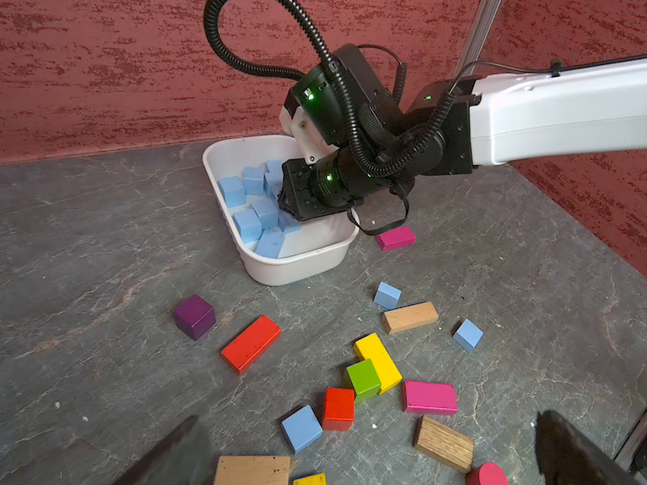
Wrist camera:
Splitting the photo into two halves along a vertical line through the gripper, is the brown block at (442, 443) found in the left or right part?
right
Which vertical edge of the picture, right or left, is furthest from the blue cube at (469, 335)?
left
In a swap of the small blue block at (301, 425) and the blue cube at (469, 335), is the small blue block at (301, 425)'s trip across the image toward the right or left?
right
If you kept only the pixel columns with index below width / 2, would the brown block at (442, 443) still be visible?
no
